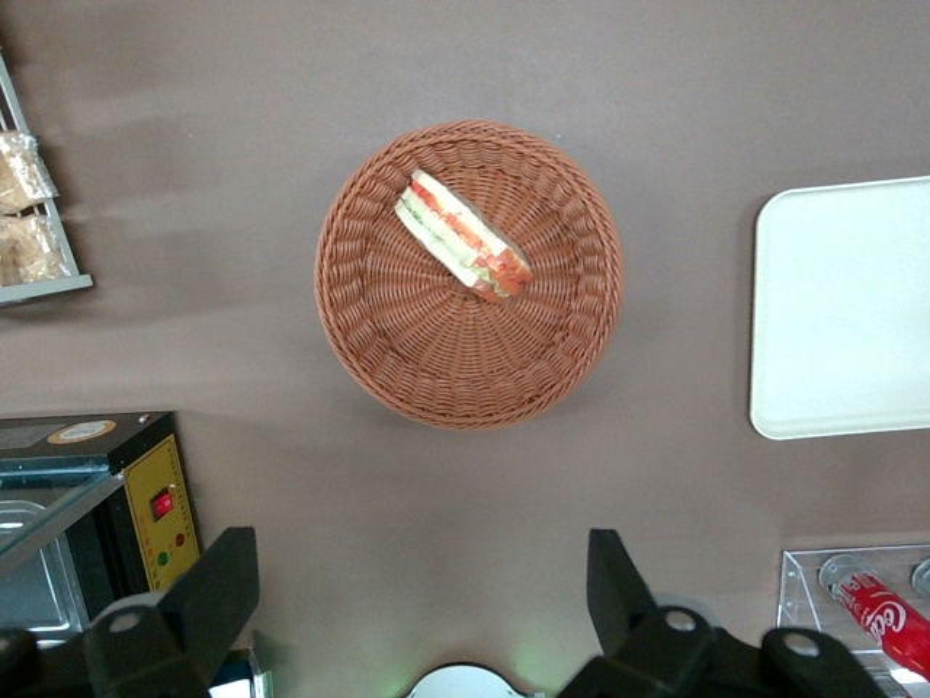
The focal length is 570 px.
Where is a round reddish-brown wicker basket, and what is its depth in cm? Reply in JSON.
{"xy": [378, 342], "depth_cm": 59.1}
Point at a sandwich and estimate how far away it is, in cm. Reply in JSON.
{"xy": [465, 236], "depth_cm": 46.7}
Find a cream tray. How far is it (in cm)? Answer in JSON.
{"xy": [843, 306], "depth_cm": 58.4}
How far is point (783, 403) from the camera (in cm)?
61.3
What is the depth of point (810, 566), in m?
0.66
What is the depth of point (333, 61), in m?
0.54
